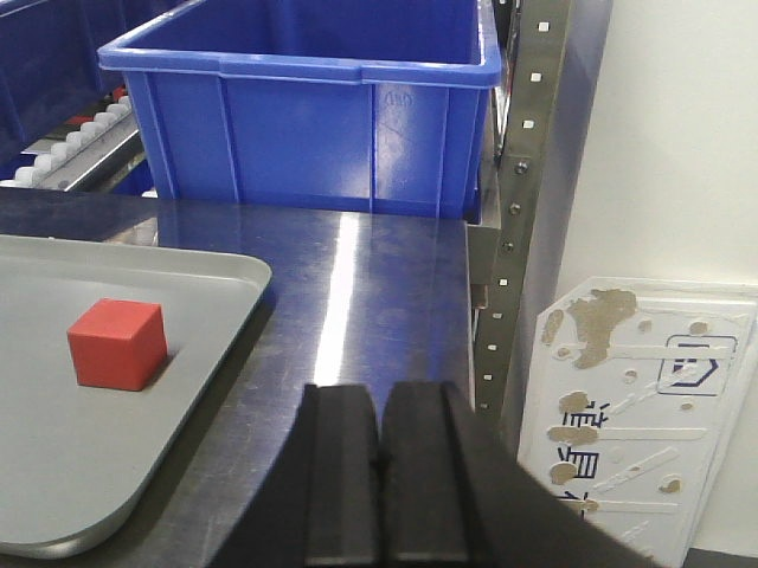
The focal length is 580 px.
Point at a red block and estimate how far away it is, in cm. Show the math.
Position in the image: (114, 343)
Edges: (68, 340), (167, 349)
Size in the image = sqrt((167 - 68)^2 + (349 - 340)^2) = 99 px
True size ≈ 5.1 cm
Distance from the camera = focal length * true size / size in the image = 580 * 5.1 / 99 = 29.9 cm
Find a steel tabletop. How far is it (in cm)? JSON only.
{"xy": [357, 272], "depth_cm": 42.8}
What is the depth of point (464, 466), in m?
0.085
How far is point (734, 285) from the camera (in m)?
0.766
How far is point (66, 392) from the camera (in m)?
0.307
